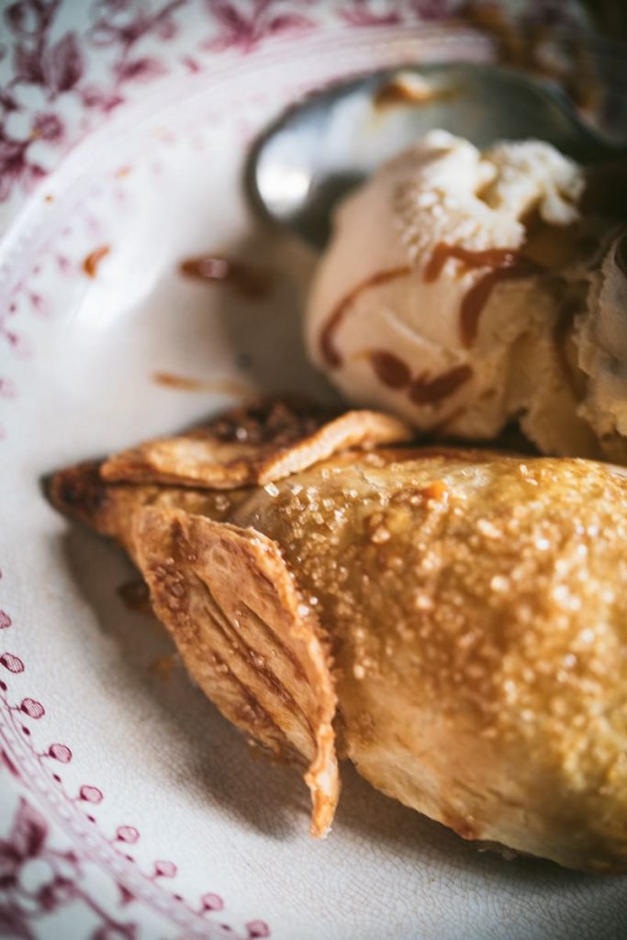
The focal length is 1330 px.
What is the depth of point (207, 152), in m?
0.254
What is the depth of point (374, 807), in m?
0.209
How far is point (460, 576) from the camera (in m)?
0.188
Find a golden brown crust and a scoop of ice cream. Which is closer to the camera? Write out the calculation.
Golden brown crust: pixel (244, 638), depth ≈ 20.1 cm
Scoop of ice cream: pixel (462, 295), depth ≈ 22.4 cm
Depths: 20.1 < 22.4
Answer: golden brown crust
